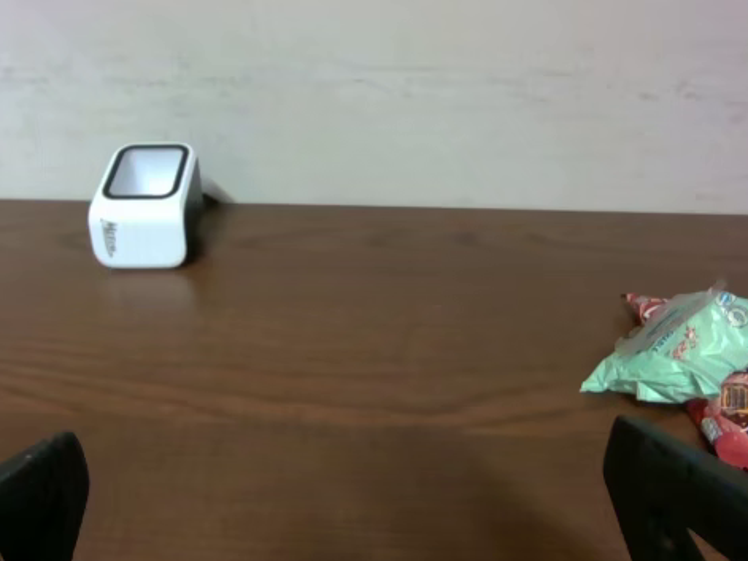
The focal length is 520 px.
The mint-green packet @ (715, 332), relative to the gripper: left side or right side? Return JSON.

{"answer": "right"}

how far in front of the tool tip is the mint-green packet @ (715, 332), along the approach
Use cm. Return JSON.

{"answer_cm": 21.1}

